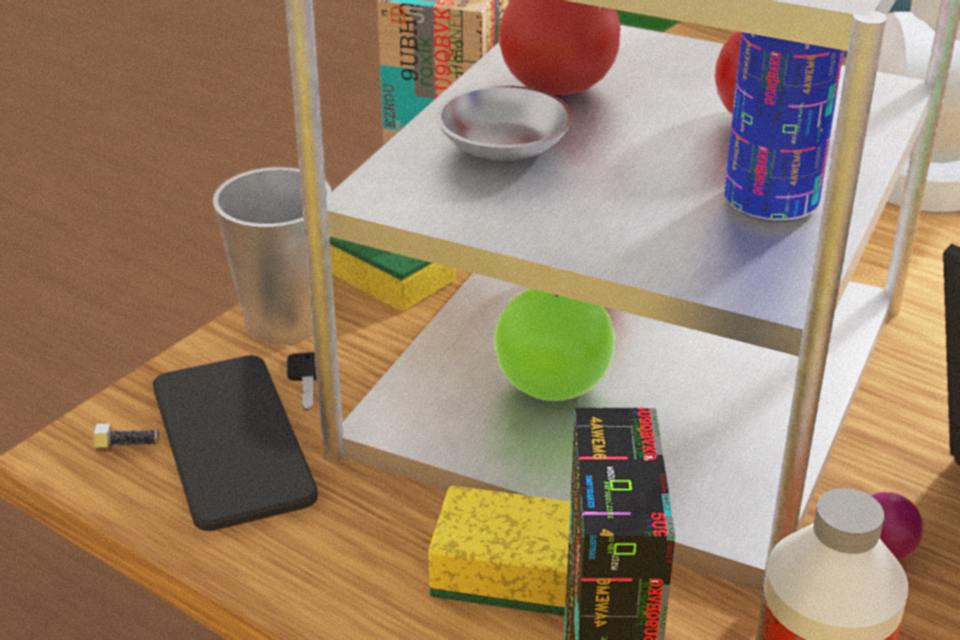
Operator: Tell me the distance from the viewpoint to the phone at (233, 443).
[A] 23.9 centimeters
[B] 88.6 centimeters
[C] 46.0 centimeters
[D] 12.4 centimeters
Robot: B
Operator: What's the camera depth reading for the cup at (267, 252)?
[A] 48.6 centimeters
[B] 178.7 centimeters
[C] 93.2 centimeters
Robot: C
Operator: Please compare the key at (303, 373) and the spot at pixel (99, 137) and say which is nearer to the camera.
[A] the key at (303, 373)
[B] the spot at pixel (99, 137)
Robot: A
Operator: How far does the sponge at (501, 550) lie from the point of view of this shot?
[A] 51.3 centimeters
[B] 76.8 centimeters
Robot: B
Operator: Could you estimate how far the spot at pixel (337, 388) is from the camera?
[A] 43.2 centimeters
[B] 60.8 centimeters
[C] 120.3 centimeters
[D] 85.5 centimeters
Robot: D
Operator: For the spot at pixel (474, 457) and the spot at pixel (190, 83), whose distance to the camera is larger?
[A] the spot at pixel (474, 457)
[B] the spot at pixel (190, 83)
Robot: B
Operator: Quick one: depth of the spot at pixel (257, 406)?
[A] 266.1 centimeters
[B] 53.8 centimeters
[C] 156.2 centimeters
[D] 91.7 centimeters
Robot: D
